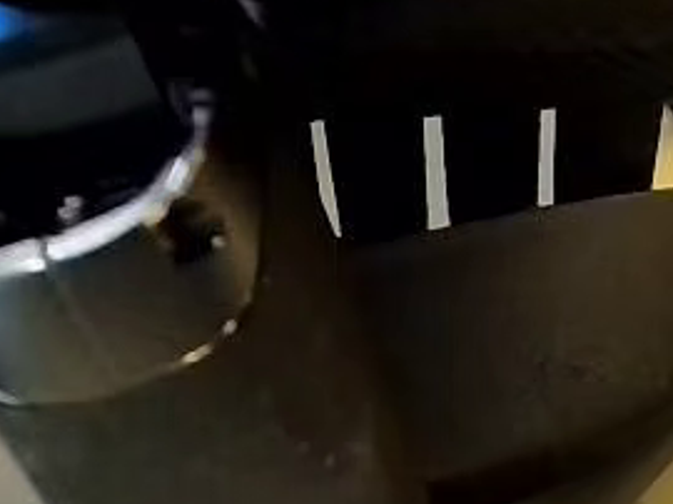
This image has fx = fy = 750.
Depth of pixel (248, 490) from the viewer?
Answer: About 62 mm.
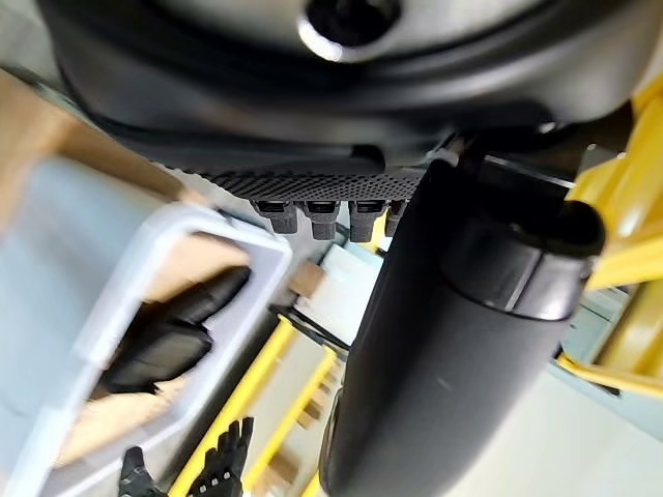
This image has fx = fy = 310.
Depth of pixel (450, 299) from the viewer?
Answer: About 60 mm.
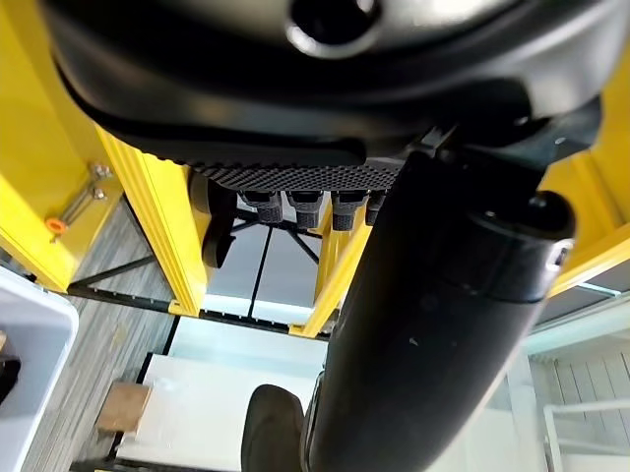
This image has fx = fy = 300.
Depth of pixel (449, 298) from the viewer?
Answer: About 61 mm.
